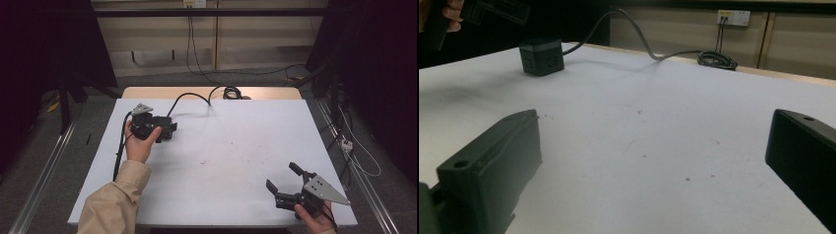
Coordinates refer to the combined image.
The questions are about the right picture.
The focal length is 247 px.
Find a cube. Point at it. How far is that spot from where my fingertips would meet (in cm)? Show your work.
Where the fingertips would meet: pixel (650, 117), depth ≈ 11.2 cm
Cube: pixel (541, 55), depth ≈ 42.5 cm
Ahead = object depth − fingertip depth = 42.5 − 11.2 = 31.3 cm
Right of the fingertips ≈ -16.4 cm
Down from the fingertips ≈ -8.7 cm
Total distance = √(ahead² + right² + down²) = √(31.3² + (-16.4)² + (-8.7)²) = 36.4 cm
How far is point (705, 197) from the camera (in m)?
0.187
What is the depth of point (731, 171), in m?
0.212
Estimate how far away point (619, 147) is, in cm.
24.6
